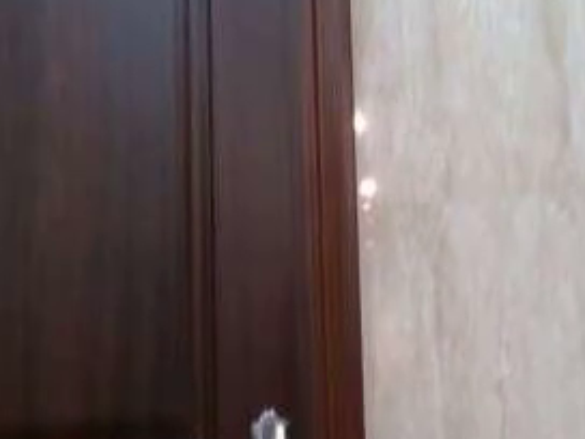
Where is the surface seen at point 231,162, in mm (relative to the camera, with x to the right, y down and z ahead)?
(-73, -52, 888)

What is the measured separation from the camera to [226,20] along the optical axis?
0.92m

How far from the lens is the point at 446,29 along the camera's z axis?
2.576 feet

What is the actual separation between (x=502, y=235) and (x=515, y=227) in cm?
1.6

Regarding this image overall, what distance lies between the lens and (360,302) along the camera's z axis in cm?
73.1

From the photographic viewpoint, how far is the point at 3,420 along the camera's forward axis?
0.87 metres

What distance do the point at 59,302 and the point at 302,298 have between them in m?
0.33

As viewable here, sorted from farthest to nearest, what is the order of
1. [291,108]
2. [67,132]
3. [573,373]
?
[67,132] → [291,108] → [573,373]

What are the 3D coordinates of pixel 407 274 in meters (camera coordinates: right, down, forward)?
(0.126, 0.044, 0.747)

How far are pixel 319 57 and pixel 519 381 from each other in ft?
1.12

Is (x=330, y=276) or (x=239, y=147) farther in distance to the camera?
(x=239, y=147)

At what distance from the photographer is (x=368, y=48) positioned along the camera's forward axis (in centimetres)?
79.3

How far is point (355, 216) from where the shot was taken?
0.74 meters

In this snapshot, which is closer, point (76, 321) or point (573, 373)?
point (573, 373)

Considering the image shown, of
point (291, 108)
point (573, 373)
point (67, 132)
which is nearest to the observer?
point (573, 373)

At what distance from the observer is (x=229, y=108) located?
2.952 feet

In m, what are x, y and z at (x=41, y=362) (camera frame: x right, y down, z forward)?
(-0.303, 0.133, 0.879)

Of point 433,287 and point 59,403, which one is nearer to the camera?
point 433,287

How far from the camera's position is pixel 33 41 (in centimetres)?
94.7

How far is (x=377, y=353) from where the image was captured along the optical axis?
738 mm

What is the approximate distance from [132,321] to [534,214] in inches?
19.14

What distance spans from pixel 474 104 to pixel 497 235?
0.11m

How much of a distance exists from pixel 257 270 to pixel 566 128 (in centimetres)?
38.2
